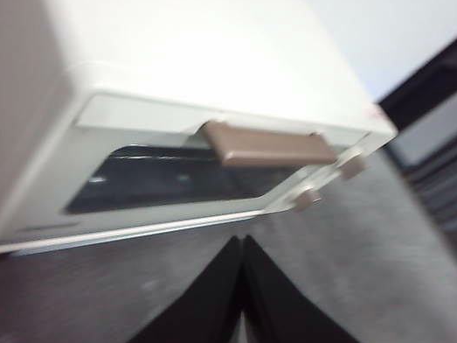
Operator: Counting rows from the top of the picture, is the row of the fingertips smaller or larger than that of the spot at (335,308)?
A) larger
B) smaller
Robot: B
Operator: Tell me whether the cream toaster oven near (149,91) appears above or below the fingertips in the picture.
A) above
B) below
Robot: A
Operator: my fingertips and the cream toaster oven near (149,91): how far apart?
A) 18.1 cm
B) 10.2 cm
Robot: B
